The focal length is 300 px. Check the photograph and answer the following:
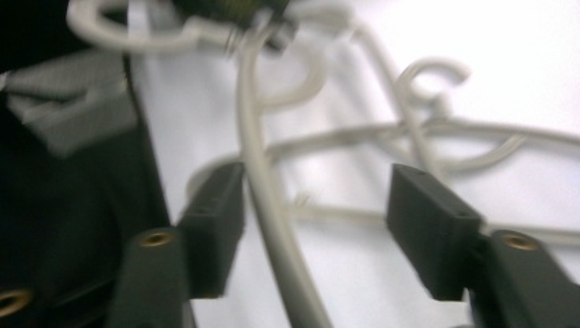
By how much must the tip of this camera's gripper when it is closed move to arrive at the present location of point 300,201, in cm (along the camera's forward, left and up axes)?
(13.8, 0.0, -2.5)

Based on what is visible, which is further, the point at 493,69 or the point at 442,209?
the point at 493,69

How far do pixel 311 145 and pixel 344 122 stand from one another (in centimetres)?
4.1

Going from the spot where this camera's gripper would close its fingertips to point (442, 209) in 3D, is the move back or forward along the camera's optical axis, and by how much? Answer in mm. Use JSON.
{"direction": "back", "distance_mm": 39}

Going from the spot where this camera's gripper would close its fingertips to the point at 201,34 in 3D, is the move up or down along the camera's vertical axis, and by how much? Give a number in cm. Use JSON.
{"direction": "up", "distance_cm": 10.4}

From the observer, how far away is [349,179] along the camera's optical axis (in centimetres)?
25.5

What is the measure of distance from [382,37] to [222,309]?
321 millimetres

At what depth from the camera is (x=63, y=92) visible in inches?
52.52

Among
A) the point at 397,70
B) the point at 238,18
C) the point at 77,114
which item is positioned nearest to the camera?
the point at 238,18

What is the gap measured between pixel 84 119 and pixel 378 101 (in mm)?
1343

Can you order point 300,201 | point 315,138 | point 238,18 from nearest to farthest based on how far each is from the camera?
point 238,18 → point 300,201 → point 315,138

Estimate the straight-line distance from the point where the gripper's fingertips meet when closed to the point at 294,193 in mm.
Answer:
144

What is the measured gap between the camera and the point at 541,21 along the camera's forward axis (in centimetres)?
32.3

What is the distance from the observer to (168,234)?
7.0cm

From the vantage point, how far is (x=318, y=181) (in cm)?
25.8

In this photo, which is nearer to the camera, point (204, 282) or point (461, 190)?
point (204, 282)

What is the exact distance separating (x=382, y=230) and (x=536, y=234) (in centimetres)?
10.7

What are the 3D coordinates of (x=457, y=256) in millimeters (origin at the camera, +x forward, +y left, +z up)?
(72, -41, -23)

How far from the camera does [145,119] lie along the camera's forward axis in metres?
0.32

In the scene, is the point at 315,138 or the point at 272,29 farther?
the point at 315,138

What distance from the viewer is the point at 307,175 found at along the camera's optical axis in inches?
10.31

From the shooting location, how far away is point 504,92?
281 millimetres

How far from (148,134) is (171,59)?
11.3cm

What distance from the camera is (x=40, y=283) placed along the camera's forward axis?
0.26 metres

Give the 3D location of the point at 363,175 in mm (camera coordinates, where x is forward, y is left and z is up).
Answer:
(255, -63, -10)

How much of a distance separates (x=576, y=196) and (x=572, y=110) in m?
0.09

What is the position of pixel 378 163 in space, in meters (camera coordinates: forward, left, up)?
(0.259, -0.077, 0.000)
